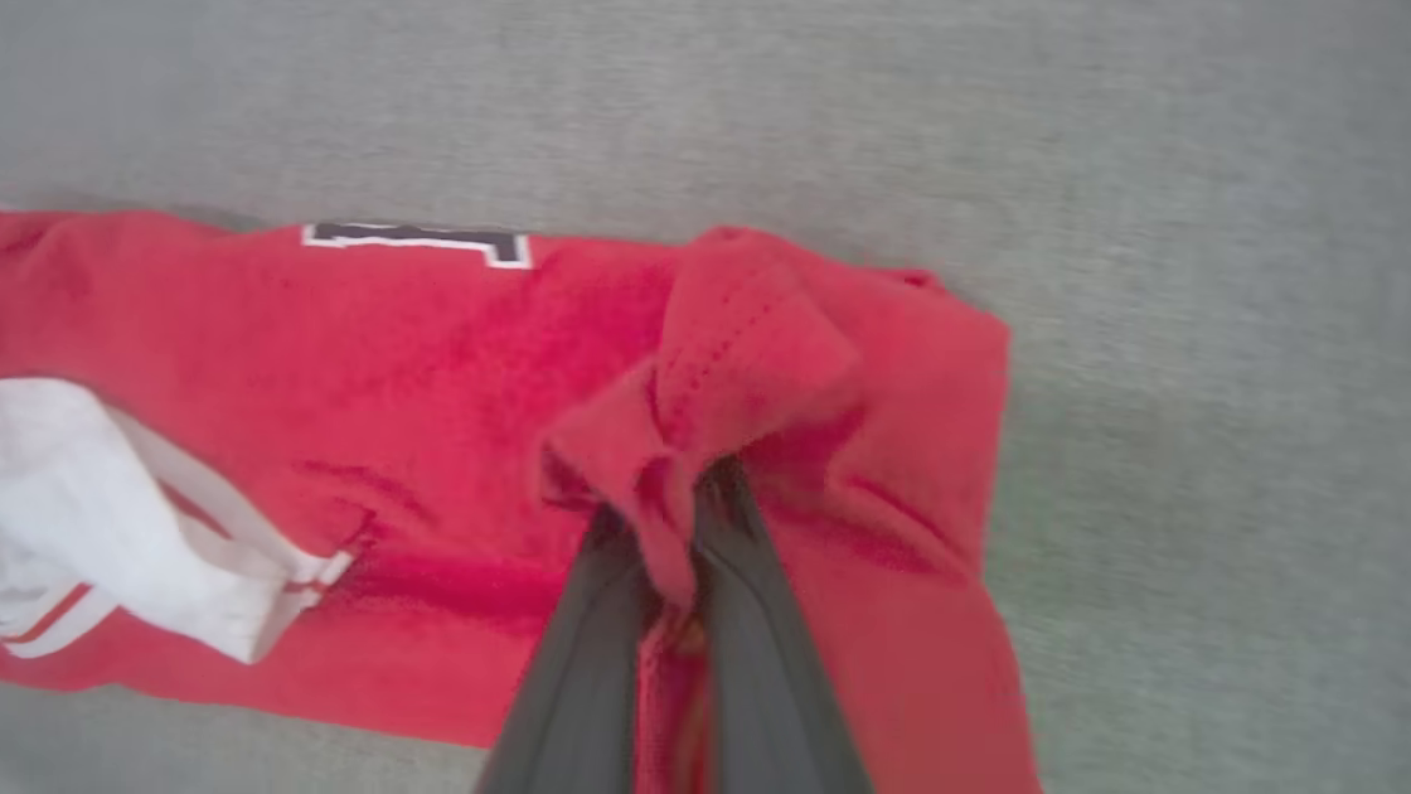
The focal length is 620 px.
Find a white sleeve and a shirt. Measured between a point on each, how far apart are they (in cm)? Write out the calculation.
White sleeve: pixel (71, 517), depth ~ 15.6 cm
Shirt: pixel (425, 342), depth ~ 16.3 cm
Difference in the image plane ~ 10.3 cm
Depth difference = 16.3 - 15.6 = 0.7 cm
Total distance = sqrt(difference in the image plane**2 + depth difference**2) = sqrt(10.3**2 + 0.7**2) = 10.3 cm
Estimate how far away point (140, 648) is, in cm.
18.6
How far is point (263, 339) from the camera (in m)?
0.167
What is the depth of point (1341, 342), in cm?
13.6
